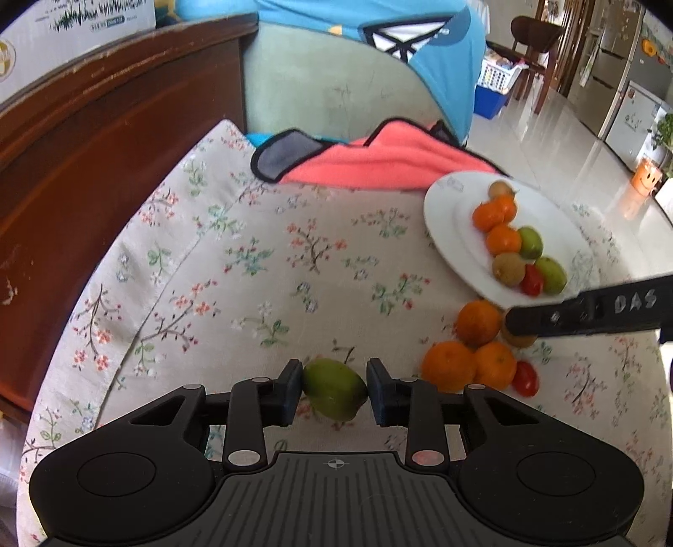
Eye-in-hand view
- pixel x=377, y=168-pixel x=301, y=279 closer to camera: Pixel x=301, y=279
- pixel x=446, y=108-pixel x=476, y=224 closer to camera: Pixel x=476, y=224
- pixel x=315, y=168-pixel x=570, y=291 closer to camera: Pixel x=570, y=291
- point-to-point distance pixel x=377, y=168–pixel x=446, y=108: 144 millimeters
